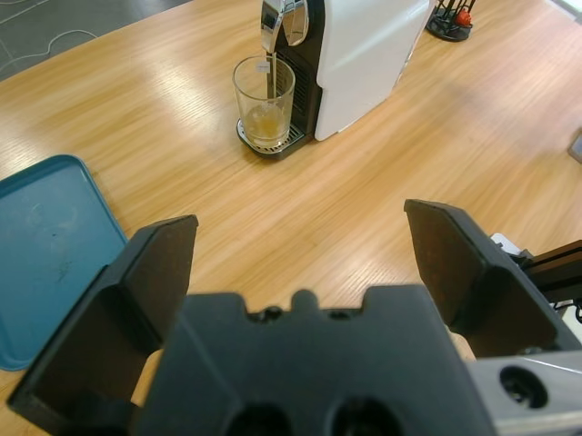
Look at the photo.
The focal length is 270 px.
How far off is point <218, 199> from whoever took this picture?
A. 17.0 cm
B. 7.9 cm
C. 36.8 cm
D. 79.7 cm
C.
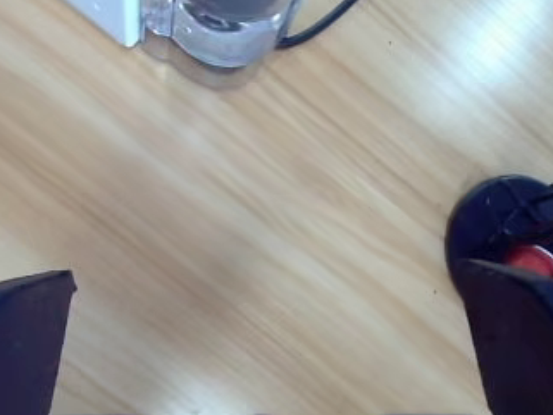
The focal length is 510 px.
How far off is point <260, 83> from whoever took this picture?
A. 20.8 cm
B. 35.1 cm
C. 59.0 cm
B.
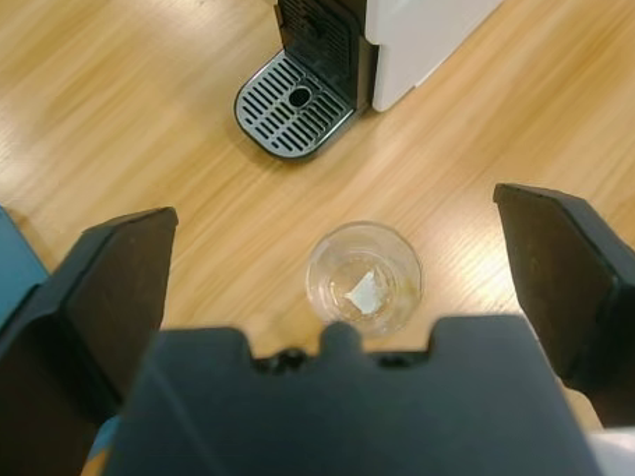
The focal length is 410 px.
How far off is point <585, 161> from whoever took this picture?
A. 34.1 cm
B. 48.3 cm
A.
